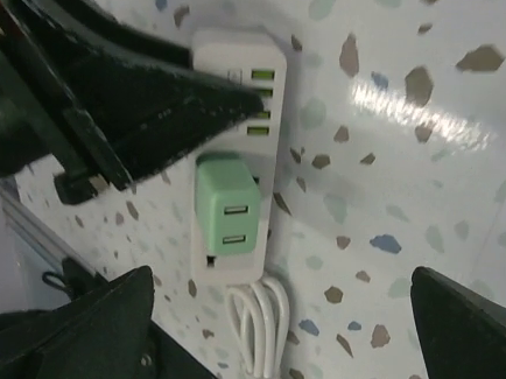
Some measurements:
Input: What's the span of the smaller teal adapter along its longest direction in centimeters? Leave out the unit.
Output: 5.4
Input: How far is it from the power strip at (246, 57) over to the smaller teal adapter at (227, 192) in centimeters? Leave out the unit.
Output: 7.1
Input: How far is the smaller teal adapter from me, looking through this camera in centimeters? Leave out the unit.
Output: 22.3
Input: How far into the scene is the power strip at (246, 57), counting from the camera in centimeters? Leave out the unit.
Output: 23.4
